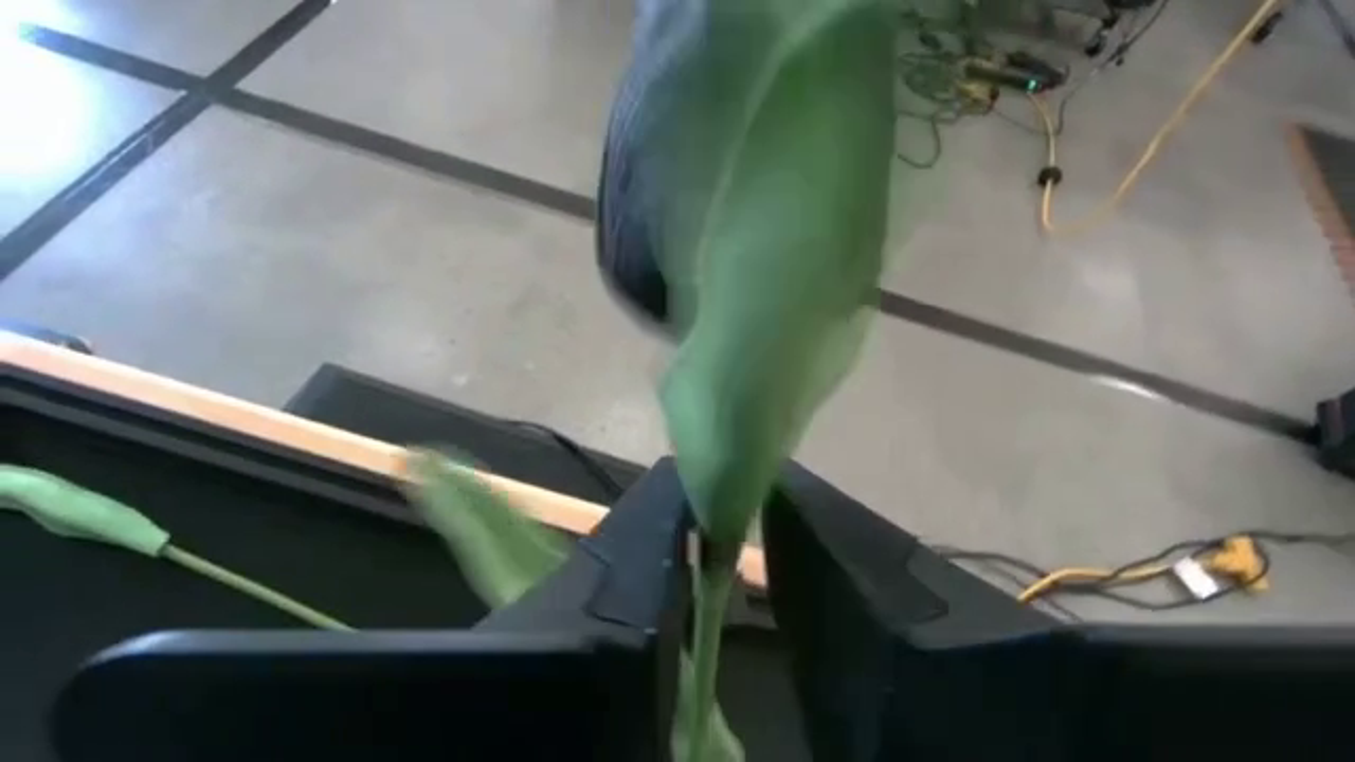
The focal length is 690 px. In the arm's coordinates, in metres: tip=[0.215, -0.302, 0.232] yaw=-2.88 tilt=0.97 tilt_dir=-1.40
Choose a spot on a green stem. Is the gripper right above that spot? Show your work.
Green stem: pixel (710, 540)
Where the gripper would land: (740, 491)
Error right in the picture ≈ -0.008 m
Error up in the picture ≈ -0.013 m
Picture right, in the arm's axes = (cos(yaw), sin(yaw)) = (cos(-2.88), sin(-2.88)) = (-0.966, -0.259)
Picture up, in the arm's axes = (-sin(yaw), cos(yaw)) = (0.259, -0.966)
Move = error right · picture right + error up · picture up = -0.008 · (-0.966, -0.259) + (-0.013) · (0.259, -0.966) = (0.004, 0.015) m
New position = tip + move = (0.215, -0.302) + (0.004, 0.015) = (0.219, -0.287) m
Distance to move = √(0.004² + 0.015²) = 0.016 m
Lined up (within 0.02 m)? 0.016 < 0.02, so yes
